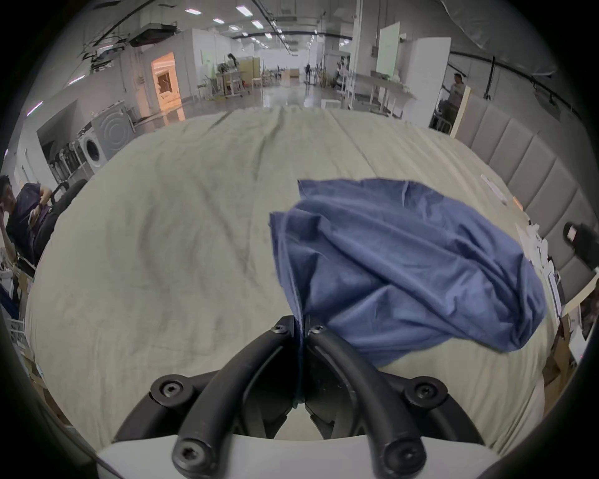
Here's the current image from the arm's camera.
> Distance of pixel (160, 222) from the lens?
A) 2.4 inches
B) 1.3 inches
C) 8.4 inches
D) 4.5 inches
C
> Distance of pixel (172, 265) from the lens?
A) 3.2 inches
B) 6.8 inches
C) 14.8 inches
B
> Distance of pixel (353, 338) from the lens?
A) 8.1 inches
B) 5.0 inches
B
